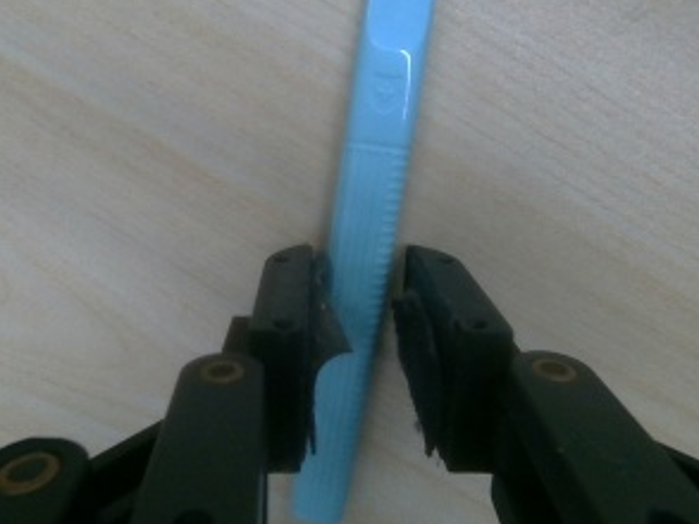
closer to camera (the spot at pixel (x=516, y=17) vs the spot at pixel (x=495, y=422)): the spot at pixel (x=495, y=422)
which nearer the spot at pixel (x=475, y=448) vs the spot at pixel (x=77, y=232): the spot at pixel (x=475, y=448)
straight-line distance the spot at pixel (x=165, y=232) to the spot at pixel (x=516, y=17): 84 millimetres
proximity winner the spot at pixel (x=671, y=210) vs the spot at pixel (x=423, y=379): the spot at pixel (x=423, y=379)
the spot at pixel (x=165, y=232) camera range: 111 millimetres
